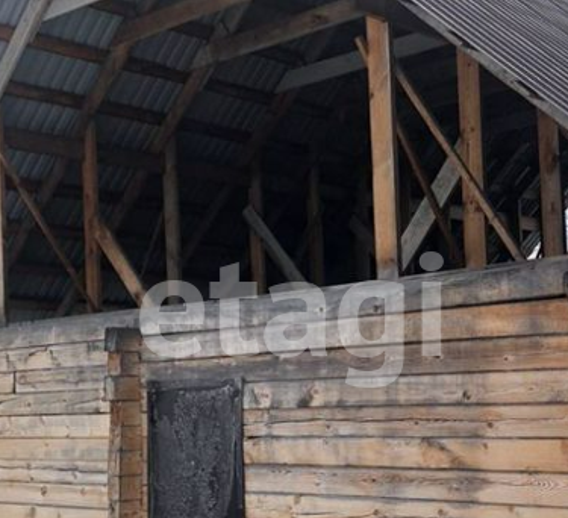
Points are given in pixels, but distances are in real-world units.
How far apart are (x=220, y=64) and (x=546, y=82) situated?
5488mm

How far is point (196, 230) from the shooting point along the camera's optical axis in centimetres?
1272

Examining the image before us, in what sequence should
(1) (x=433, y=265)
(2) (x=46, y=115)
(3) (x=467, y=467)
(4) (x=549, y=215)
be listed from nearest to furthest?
(3) (x=467, y=467), (4) (x=549, y=215), (2) (x=46, y=115), (1) (x=433, y=265)

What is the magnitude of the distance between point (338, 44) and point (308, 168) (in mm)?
1583

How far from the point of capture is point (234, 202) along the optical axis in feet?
42.7

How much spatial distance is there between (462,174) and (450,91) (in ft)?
17.3

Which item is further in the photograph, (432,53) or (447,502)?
(432,53)

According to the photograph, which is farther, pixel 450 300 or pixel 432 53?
pixel 432 53

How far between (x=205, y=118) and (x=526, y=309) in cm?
604

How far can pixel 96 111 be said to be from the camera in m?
11.0

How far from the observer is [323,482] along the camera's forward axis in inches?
299

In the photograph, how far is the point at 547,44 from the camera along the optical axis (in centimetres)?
787

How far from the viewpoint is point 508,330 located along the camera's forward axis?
665cm

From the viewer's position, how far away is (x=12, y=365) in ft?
33.9

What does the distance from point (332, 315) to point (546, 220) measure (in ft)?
7.73

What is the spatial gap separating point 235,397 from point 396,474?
1.56m

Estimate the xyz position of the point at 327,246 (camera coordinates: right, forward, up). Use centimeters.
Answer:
(55, 1403, 16)

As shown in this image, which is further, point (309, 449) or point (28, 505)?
point (28, 505)

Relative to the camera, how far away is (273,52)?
38.3 ft

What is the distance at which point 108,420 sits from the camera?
935 centimetres

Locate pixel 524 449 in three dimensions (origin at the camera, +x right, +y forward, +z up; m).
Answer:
(1.42, 6.52, -1.12)

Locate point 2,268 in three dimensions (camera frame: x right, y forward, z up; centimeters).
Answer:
(-264, 1047, -9)

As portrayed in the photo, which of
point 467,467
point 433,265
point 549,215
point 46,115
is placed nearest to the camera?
point 467,467
